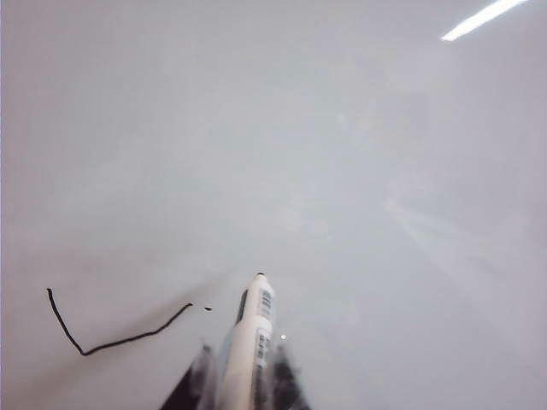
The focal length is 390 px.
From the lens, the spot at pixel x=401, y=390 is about 24.5 cm away.
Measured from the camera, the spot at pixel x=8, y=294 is 25.9 cm away.
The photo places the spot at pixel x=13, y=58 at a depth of 26.8 cm.
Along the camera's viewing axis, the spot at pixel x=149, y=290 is 24.9 cm out.
